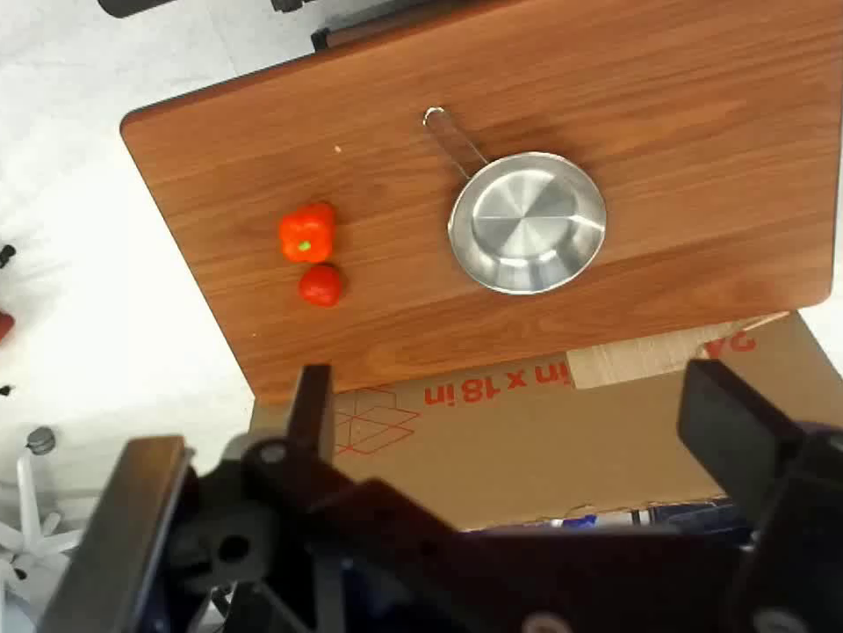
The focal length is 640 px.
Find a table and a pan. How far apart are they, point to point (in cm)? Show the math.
Table: at (694, 132), depth: about 53.8 cm
Pan: at (527, 221), depth: about 58.6 cm
Offset across the image: about 14.6 cm
Depth offset = 58.6 - 53.8 = 4.8 cm
Distance = sqrt(offset across the image^2 + depth offset^2) = sqrt(14.6^2 + 4.8^2) = 15.4 cm
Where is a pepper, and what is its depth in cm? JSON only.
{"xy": [295, 233], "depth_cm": 55.1}
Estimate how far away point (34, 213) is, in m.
1.441
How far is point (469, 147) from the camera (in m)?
0.559
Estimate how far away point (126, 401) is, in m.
1.766
